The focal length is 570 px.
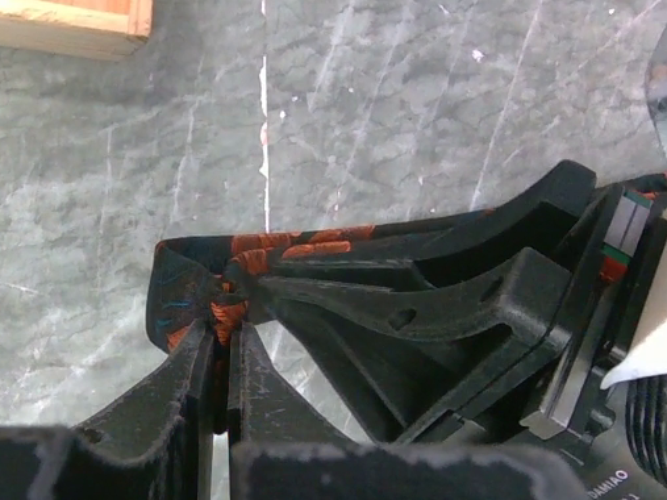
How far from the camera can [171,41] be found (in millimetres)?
219

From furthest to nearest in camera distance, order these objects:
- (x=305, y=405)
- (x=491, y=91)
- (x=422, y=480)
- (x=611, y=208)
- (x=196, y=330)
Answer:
(x=491, y=91) > (x=611, y=208) > (x=196, y=330) > (x=305, y=405) > (x=422, y=480)

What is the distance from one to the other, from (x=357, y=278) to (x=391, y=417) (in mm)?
49

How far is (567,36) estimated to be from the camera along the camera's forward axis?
0.33 m

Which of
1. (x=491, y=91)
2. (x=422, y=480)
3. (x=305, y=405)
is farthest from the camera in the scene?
(x=491, y=91)

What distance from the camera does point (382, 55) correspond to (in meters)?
0.27

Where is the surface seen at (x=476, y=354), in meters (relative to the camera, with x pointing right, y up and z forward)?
(0.037, -0.027, 0.154)

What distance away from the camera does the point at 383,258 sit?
0.637ft

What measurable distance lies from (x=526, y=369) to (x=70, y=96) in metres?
0.18

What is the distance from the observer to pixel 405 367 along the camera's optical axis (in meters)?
0.19

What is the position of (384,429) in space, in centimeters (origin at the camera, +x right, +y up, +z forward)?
(1.7, -6.3, 20.0)

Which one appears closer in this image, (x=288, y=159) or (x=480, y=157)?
(x=288, y=159)

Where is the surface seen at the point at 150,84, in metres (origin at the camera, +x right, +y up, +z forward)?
(-0.072, 0.065, 0.217)

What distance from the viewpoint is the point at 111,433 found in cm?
7.2

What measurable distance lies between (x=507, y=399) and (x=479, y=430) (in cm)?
1.7

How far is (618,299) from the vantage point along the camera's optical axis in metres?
0.14

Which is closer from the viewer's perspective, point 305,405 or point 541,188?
point 305,405

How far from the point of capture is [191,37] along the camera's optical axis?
8.78 inches

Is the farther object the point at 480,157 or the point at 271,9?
the point at 480,157

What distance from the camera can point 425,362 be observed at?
0.590ft

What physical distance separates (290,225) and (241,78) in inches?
2.65

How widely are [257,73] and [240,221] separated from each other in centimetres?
6.3

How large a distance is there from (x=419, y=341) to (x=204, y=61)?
0.461 ft
